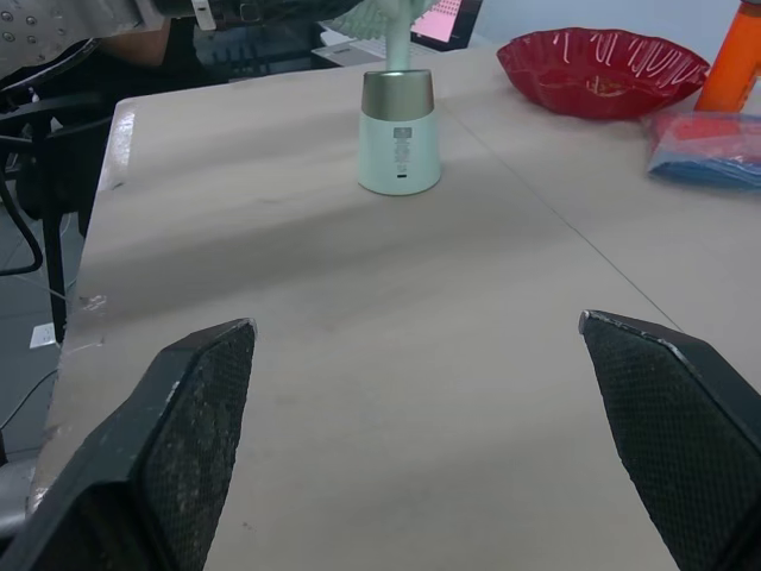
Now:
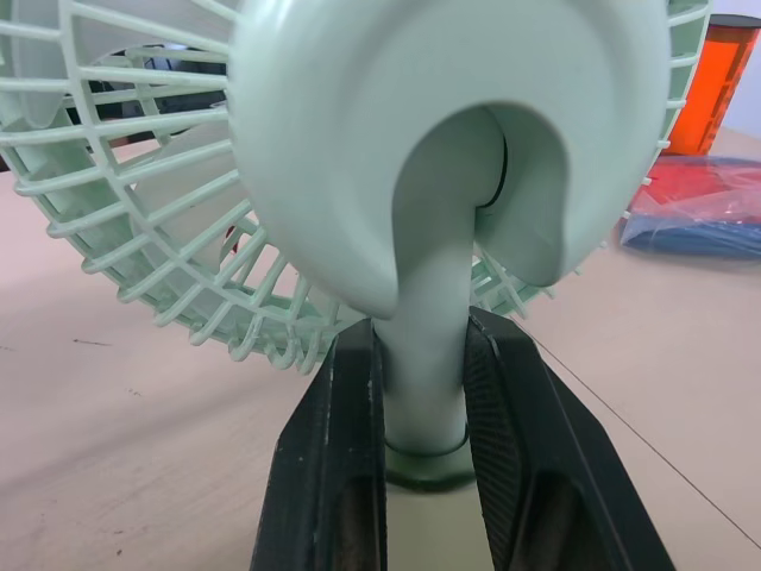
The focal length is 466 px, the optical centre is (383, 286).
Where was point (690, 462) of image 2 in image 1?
[657, 295]
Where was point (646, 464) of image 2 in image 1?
[628, 294]
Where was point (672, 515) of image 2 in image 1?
[637, 317]
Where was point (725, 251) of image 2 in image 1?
[727, 182]
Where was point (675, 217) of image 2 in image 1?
[691, 152]
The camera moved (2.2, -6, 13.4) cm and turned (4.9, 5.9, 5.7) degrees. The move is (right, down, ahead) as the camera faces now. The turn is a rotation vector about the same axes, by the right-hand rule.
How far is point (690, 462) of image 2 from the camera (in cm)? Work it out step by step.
Same point in image 1: (657, 295)
Lens distortion: small
With the camera's turn undone = (657, 295) rotated by (-4.9, -5.9, -5.7) degrees = (598, 310)
Disparity in y = 310 − 462 = -152 px
Pixels from centre = 310 − 286 = 24 px
Depth = (focal length × move down − pixels from centre × move ahead) ÷ disparity = (466 × (-6) − 24 × 13.4) ÷ (-152) = (-2796 − 321.6) ÷ (-152) = -3117.6 ÷ (-152) = 20.5 cm
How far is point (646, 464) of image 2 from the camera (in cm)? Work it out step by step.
Same point in image 1: (628, 294)
Lens distortion: small
With the camera's turn undone = (628, 294) rotated by (-4.9, -5.9, -5.7) degrees = (572, 312)
Disparity in y = 312 − 464 = -152 px
Pixels from centre = 312 − 286 = 26 px
Depth = (focal length × move down − pixels from centre × move ahead) ÷ disparity = (466 × (-6) − 26 × 13.4) ÷ (-152) = (-2796 − 348.4) ÷ (-152) = -3144.4 ÷ (-152) = 20.7 cm
